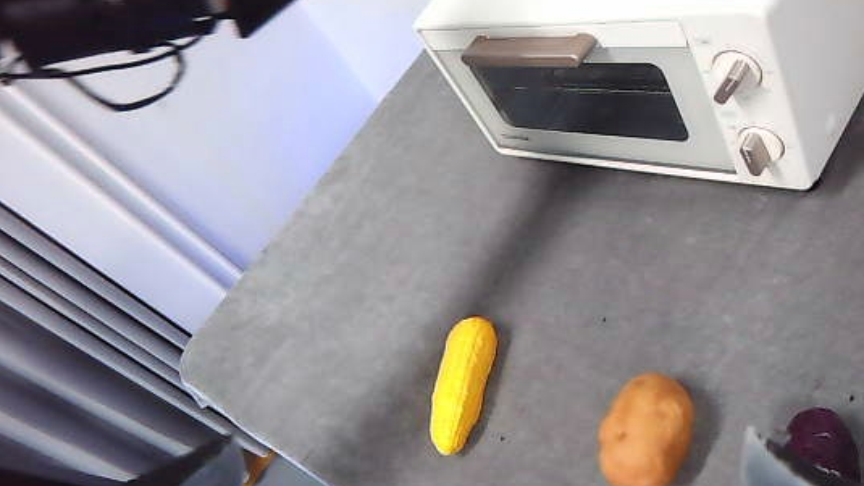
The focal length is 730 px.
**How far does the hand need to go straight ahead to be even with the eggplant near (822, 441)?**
Looks like 28.7 cm.

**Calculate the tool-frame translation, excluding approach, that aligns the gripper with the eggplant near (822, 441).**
Go 20.4 cm to the right and 17.2 cm down.

